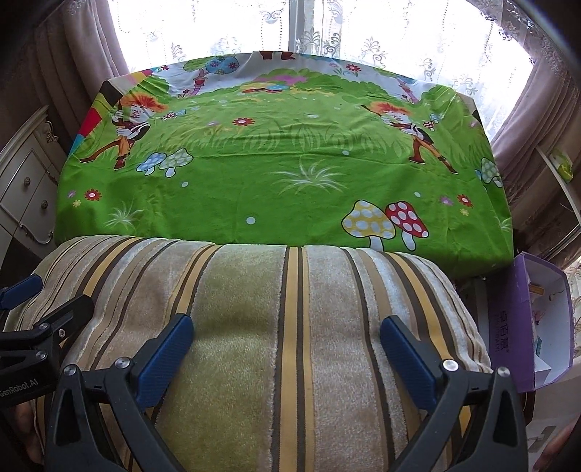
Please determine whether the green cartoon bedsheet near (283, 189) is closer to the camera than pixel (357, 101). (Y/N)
Y

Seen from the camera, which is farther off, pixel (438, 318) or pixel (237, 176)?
Pixel (237, 176)

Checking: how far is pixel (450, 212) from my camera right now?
Roughly 257 millimeters

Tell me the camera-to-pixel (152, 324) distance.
Roughly 107 millimeters

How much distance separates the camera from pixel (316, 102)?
Roughly 395 millimeters

